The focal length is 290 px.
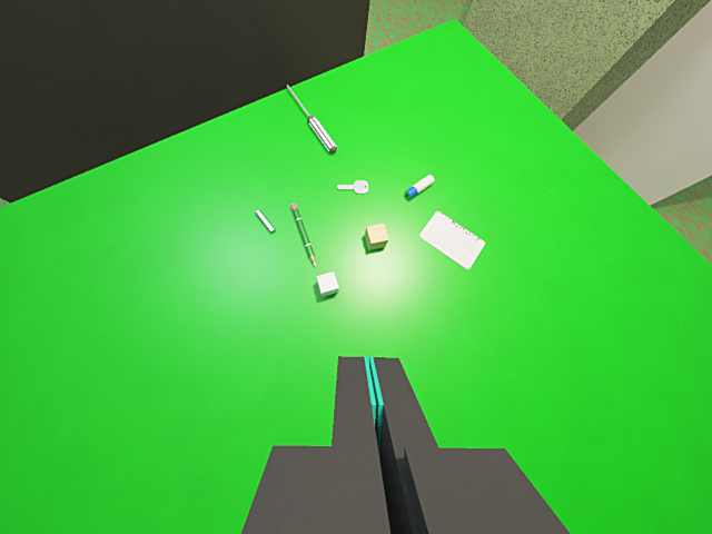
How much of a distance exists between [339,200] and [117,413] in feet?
1.229

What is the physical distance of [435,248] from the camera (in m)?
0.419

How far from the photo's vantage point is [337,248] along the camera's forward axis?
0.406 meters

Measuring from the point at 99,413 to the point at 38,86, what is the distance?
61.0cm

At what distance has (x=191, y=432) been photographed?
0.322 m

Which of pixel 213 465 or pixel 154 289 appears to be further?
pixel 154 289

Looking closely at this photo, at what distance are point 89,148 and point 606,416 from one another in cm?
108.1

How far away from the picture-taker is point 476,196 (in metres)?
0.454

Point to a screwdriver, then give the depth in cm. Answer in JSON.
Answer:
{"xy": [318, 129], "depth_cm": 45.2}

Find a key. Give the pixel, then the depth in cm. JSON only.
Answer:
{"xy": [356, 187], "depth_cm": 43.7}

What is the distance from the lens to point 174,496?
0.992 feet

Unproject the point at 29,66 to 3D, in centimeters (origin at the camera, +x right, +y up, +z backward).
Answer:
(-56.6, 34.8, -49.7)

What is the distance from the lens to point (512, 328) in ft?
1.283

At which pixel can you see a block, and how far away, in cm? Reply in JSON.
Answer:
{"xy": [376, 236], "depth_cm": 38.9}

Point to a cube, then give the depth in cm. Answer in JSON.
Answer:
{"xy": [327, 284], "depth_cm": 36.5}

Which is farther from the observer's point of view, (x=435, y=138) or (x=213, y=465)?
(x=435, y=138)

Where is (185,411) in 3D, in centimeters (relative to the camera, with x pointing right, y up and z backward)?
(-19.5, -16.5, -32.8)

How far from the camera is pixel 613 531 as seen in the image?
1.072 feet

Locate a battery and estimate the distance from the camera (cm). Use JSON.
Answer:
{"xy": [418, 187], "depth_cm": 43.3}

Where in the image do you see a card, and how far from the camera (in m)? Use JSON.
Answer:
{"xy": [452, 239], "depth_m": 0.425}

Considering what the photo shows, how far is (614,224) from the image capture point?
46.0 centimetres

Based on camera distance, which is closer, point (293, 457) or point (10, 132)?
point (293, 457)

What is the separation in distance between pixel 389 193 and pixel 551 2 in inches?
43.36
